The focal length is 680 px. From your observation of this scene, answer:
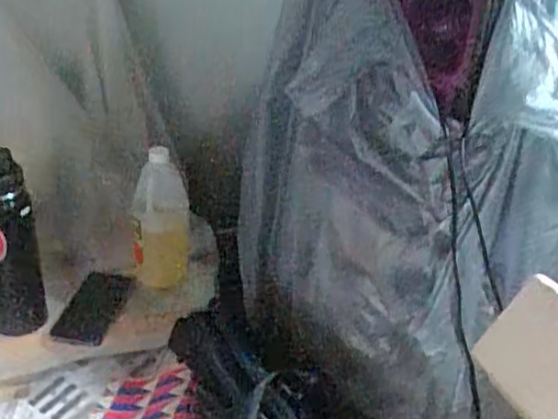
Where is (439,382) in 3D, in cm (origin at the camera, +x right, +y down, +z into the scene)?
(17.2, 18.6, 73.9)

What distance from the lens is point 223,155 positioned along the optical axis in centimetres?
106.1

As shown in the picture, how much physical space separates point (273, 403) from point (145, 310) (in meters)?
0.379

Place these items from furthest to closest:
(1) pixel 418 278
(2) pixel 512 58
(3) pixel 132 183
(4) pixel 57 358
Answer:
(3) pixel 132 183, (4) pixel 57 358, (1) pixel 418 278, (2) pixel 512 58

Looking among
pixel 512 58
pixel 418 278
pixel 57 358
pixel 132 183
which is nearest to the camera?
pixel 512 58

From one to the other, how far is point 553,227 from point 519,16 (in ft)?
0.750

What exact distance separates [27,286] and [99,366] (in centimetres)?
17.5

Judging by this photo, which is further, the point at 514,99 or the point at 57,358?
the point at 57,358

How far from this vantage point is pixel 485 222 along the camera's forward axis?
0.667m

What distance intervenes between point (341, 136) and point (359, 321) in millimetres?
232

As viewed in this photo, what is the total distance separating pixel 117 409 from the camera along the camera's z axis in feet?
3.366

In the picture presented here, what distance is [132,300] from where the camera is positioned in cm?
112.8

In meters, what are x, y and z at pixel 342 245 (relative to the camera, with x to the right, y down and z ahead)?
(0.075, 0.043, 0.805)

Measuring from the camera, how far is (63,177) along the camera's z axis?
121.0cm

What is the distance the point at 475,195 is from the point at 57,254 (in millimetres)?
837

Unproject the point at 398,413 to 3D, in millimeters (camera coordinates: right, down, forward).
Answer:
(137, 234, 786)

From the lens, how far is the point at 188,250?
44.53 inches

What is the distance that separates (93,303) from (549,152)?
81.4 cm

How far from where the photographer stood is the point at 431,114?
0.625 meters

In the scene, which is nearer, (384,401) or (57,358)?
(384,401)

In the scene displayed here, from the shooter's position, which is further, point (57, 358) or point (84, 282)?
point (84, 282)

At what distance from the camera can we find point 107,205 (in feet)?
3.874

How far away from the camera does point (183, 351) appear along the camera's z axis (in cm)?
104.3
